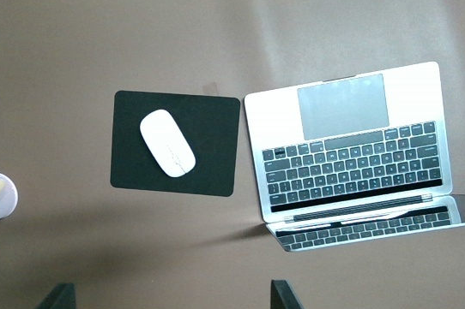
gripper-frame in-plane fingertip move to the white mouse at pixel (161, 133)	Left by 4 cm, up by 8 cm.
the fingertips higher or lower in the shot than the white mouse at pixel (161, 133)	Lower.
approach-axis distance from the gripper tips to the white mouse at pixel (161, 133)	37 cm.
